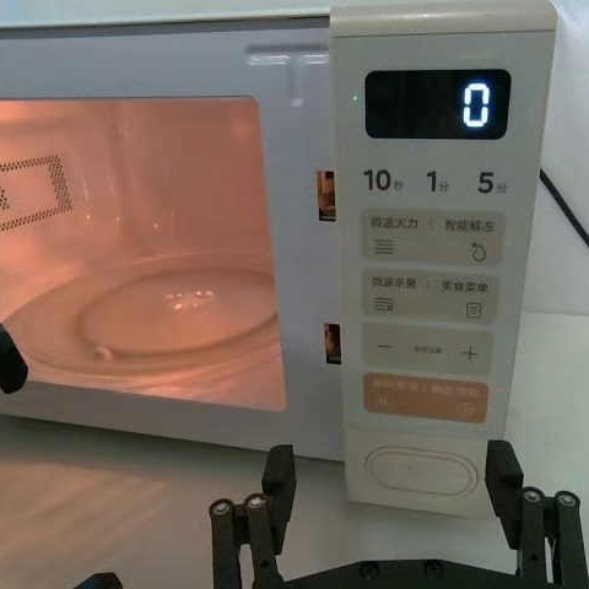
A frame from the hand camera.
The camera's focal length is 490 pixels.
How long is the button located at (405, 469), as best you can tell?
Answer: 5.6 cm
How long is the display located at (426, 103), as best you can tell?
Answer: 5.1 cm
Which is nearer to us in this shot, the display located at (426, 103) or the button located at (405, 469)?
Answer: the display
